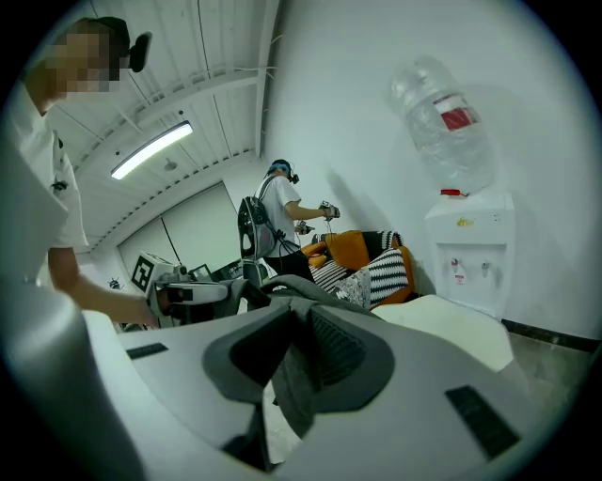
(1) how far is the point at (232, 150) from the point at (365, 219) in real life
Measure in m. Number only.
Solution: 3.01
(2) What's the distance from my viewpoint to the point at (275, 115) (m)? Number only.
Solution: 1.63
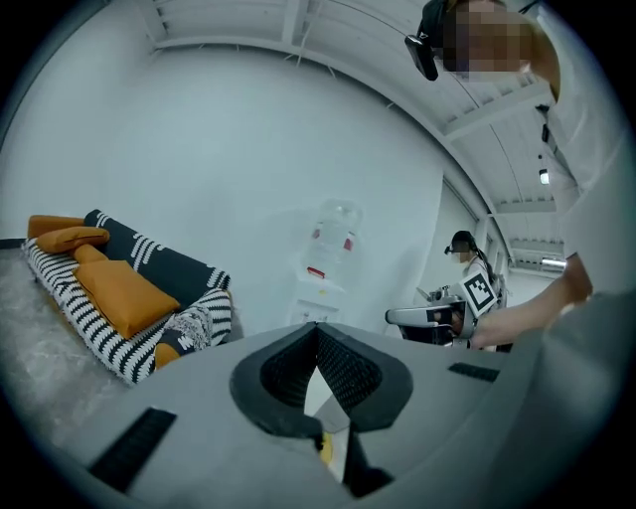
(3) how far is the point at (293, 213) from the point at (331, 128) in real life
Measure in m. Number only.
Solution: 0.82
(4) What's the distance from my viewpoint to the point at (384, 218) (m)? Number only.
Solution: 1.22
